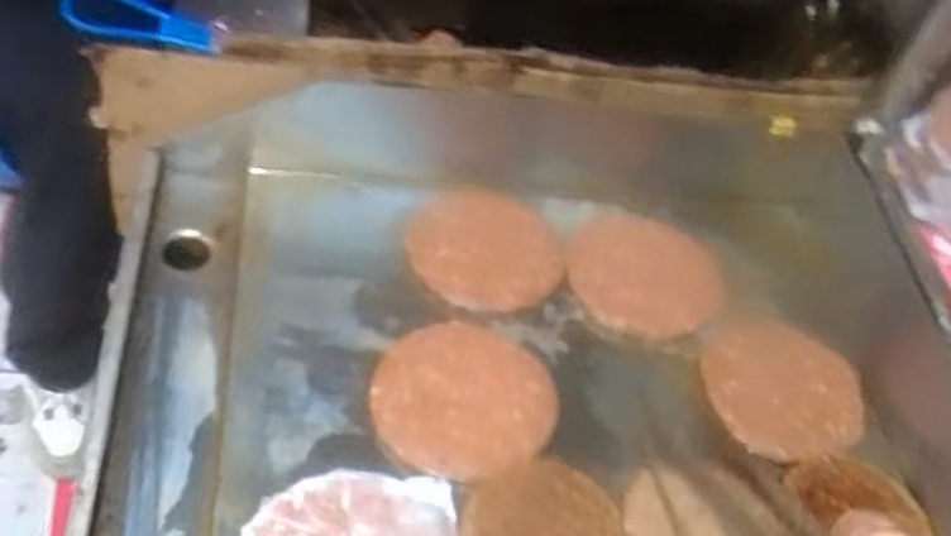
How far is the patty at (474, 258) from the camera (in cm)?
64.9
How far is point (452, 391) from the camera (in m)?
0.572
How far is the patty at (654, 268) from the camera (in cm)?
66.0
